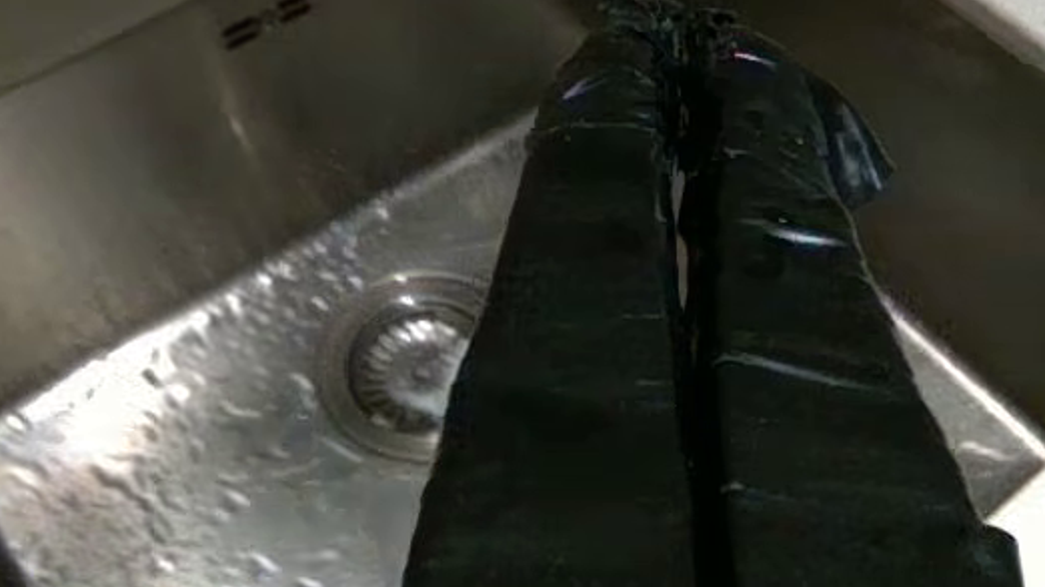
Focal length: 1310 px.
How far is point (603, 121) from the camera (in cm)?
11.8
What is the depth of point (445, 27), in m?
0.733
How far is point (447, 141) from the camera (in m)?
0.794
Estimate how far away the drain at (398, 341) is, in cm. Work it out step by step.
Physical size ≈ 10.5 cm
Edge pixels: (365, 447), (420, 275)
Size in pixels = √((420 - 365)² + (447 - 275)²) = 181 px
Depth = focal length × physical size / size in pixels = 1310 × 10.5 / 181 = 76.0 cm
